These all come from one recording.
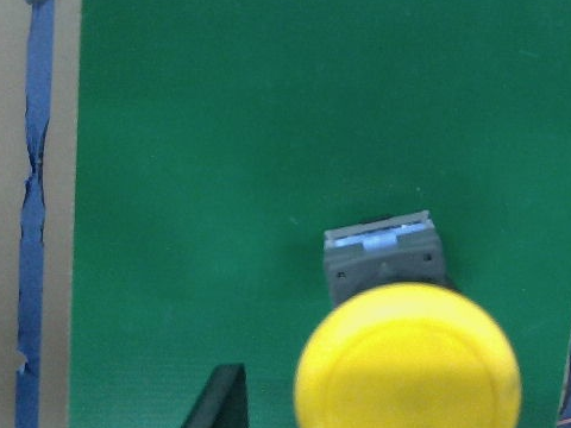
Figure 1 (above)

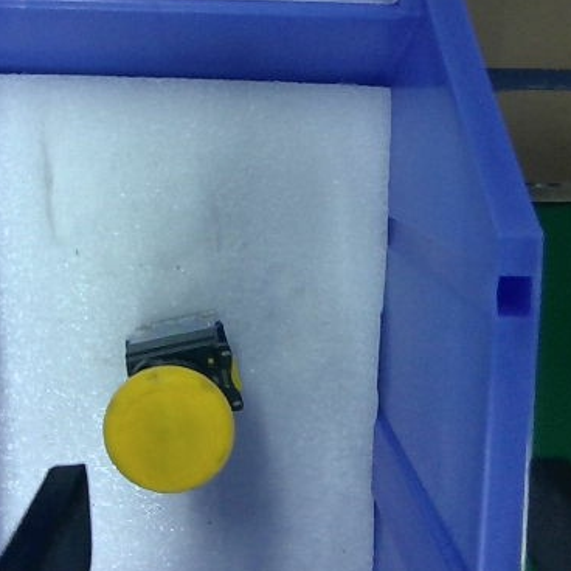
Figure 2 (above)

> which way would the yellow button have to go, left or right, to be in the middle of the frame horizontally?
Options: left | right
right
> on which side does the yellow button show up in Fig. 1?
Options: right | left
right
